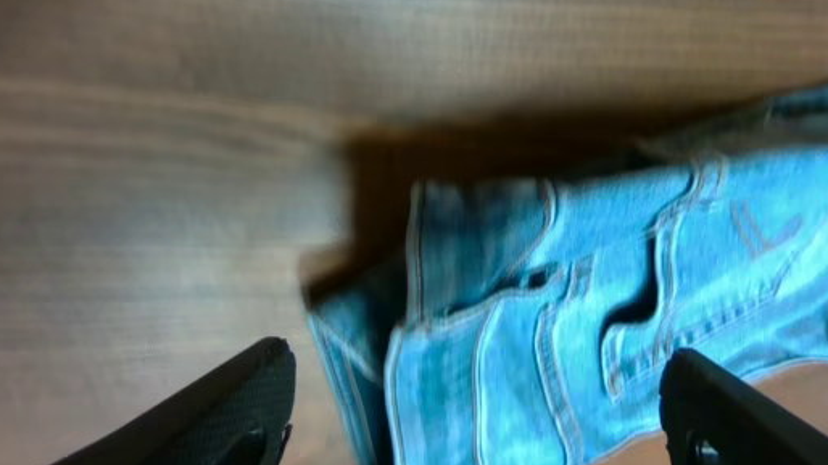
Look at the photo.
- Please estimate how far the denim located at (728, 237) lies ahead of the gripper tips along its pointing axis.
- Something like 152 mm.
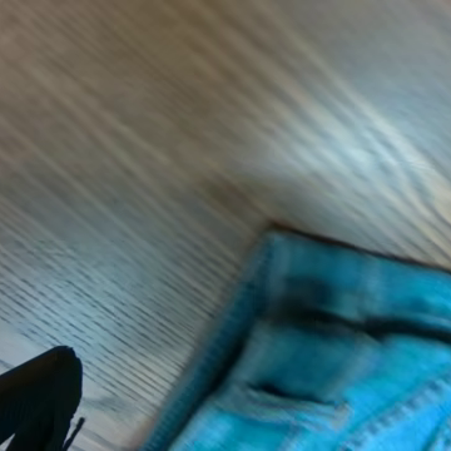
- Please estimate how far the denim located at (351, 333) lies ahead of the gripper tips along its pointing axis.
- Something like 68 mm.
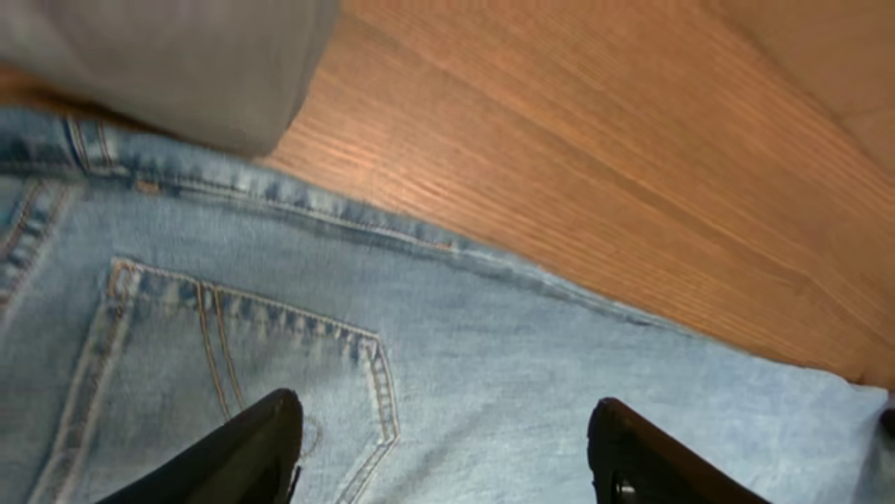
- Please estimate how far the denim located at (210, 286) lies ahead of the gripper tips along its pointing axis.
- Something like 94 mm.
